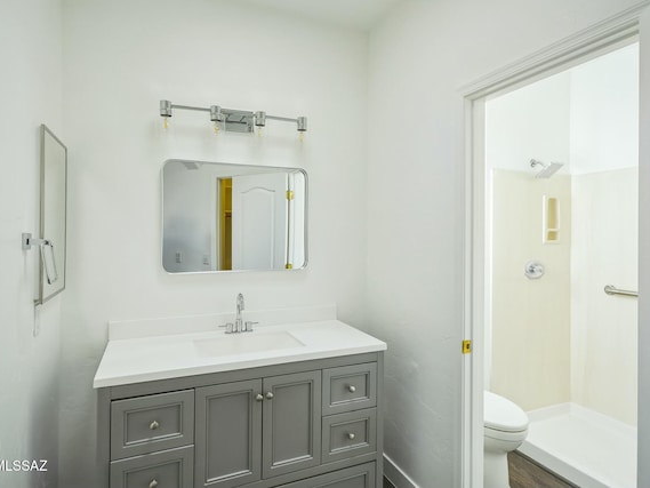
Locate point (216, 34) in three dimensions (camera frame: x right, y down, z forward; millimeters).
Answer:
(-601, -1153, 2039)

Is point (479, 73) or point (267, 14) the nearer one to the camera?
point (479, 73)

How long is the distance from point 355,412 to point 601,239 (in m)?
2.29

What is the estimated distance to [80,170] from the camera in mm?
1796

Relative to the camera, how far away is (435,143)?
182 centimetres

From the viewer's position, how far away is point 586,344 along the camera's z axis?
9.48ft

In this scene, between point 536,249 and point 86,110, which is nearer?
point 86,110

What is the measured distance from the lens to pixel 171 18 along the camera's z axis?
1.95 metres

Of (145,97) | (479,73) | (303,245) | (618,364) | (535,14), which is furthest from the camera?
(618,364)

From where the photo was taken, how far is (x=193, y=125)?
1.98 meters

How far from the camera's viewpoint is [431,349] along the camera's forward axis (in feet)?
6.05

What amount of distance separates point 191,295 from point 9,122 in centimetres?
113

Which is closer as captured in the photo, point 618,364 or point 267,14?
point 267,14

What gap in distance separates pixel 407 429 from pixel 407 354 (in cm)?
41

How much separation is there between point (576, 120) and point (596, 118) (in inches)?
5.2

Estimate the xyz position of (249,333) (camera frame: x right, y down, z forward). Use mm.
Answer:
(-413, 485, 2019)

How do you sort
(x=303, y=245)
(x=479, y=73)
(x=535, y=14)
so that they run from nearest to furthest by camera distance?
(x=535, y=14)
(x=479, y=73)
(x=303, y=245)

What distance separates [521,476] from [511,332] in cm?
91

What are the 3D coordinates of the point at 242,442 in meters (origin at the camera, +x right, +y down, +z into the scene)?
(-0.35, 0.84, 1.56)

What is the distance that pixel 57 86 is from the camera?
1688 millimetres

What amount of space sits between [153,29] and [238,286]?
1432mm

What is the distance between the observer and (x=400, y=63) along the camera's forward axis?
6.84 feet

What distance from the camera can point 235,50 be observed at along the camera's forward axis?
2080 millimetres
